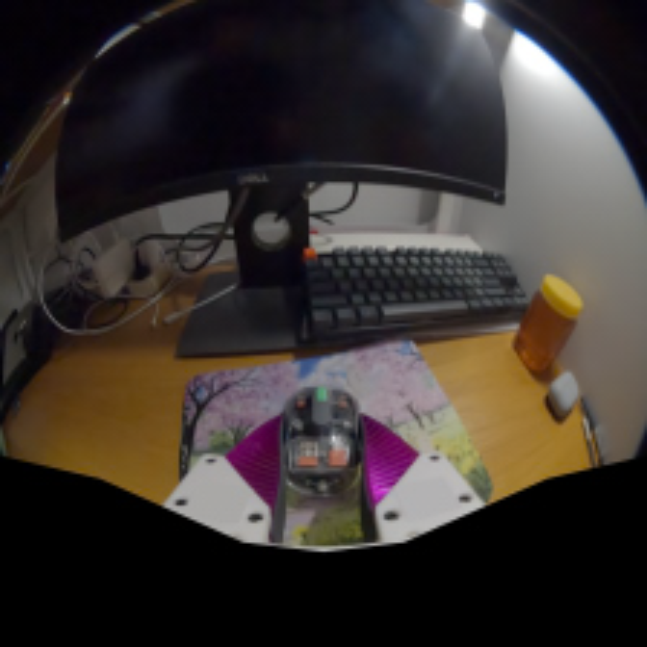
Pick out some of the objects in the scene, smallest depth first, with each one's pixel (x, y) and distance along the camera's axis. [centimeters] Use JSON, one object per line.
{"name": "black cable", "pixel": [238, 206], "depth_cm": 23.4}
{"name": "floral mouse pad", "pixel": [391, 382], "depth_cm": 25.0}
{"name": "black keyboard", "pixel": [350, 293], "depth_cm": 27.9}
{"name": "white power adapter", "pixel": [154, 258], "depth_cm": 39.0}

